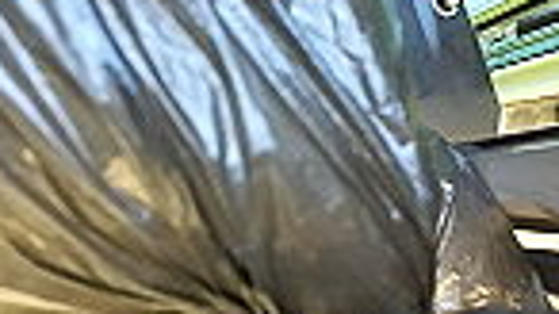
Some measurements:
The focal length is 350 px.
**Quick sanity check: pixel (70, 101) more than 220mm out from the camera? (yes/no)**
No

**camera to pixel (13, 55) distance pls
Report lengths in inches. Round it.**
I'd say 3in.

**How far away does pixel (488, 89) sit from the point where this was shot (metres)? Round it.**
It's roughly 0.58m from the lens.

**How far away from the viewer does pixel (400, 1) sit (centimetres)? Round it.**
It's 53cm away.

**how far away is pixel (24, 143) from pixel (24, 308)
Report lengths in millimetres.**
Looks like 58mm.

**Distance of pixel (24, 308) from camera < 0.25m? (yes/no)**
Yes

